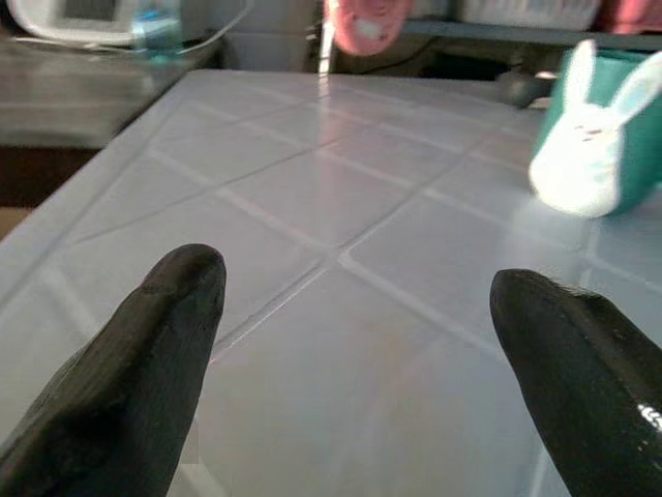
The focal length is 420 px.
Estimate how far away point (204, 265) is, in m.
0.090
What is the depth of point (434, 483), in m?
0.119
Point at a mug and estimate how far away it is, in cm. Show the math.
Position in the image: (605, 128)
Endpoints: (595, 44), (595, 217)
Span in pixels = 217 − 44 = 173 px
True span ≈ 11.1 cm
Distance from the camera = focal length × true span ÷ span in pixels = 420 × 11.1 ÷ 173 = 26.9 cm
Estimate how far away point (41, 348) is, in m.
0.153
